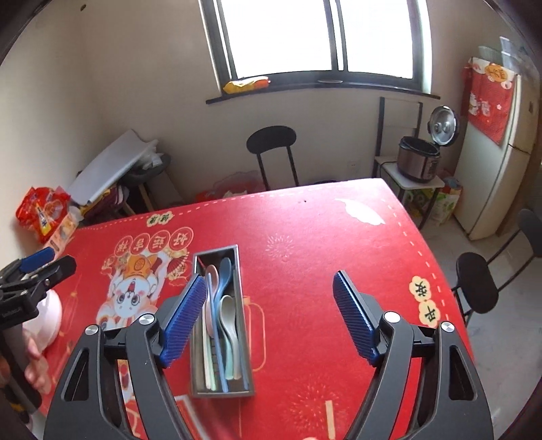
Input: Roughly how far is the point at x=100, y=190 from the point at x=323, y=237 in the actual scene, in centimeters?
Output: 97.7 cm
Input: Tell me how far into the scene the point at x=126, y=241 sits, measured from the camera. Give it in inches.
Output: 21.6 in
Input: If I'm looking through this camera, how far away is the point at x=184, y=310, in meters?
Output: 0.085 m
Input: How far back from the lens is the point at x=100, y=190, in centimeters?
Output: 74.9 cm
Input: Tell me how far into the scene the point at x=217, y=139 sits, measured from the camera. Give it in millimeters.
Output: 1158 mm
